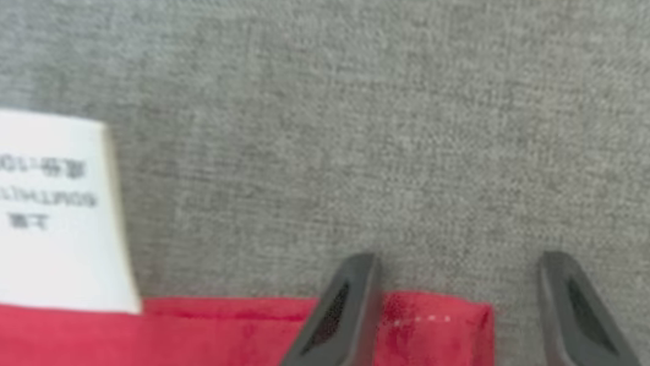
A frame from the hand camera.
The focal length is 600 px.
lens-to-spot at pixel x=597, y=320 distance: 7.7 centimetres
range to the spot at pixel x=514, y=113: 9.3 centimetres
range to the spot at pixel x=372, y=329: 9.0 centimetres
